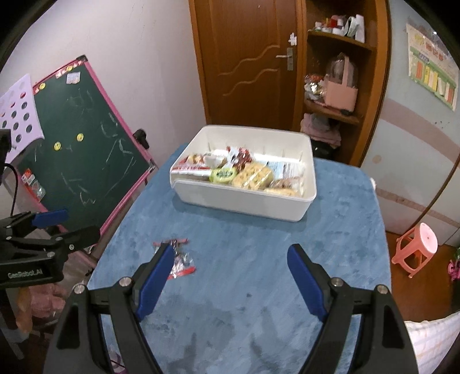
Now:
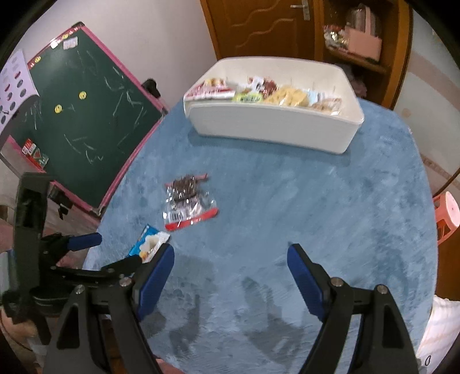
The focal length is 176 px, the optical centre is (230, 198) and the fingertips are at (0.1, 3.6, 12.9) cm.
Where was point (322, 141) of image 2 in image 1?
[280, 213]
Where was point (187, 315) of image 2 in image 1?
[170, 343]
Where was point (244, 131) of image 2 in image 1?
[218, 203]
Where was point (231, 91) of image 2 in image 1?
[208, 169]
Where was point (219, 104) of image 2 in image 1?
[198, 183]
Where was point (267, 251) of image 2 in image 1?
[231, 299]
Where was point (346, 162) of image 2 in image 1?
[302, 227]
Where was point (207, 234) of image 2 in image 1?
[187, 285]
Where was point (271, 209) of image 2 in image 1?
[235, 268]
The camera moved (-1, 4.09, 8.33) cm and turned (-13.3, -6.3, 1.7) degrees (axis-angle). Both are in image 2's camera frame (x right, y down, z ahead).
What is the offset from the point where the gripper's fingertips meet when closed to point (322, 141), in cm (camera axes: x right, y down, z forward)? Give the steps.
Match in image 1: (280, 213)
Lens distortion: too large to triangulate
Depth ≈ 24.9 cm
Right of the camera ≈ 15.0 cm
Down from the camera ≈ -9.2 cm
From the fingertips = (right, down, depth) - fingertips = (15.0, -9.2, 24.9) - (0.1, 3.6, 12.9) = (14.9, -12.8, 12.0) cm
Between the fingers? no
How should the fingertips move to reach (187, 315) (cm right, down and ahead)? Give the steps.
Match in image 1: (170, 343)
Lens distortion: too large to triangulate
Depth ≈ 18.9 cm
Right of the camera ≈ -5.7 cm
Down from the camera ≈ 15.4 cm
From the fingertips = (right, down, depth) - fingertips = (-5.7, 15.4, 18.9) - (0.1, 3.6, 12.9) = (-5.8, 11.8, 6.0) cm
Between the fingers? no
